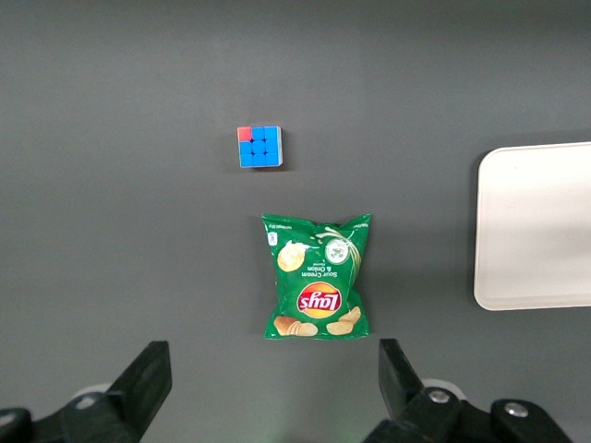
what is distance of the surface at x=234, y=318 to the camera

About 60.6 centimeters.

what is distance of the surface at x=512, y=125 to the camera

About 52.8 centimeters.

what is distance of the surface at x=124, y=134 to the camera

About 54.0 centimeters.

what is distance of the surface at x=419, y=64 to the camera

About 51.2 centimeters.

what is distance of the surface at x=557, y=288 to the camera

About 58.0 centimeters.

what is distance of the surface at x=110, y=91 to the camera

About 52.6 centimeters.

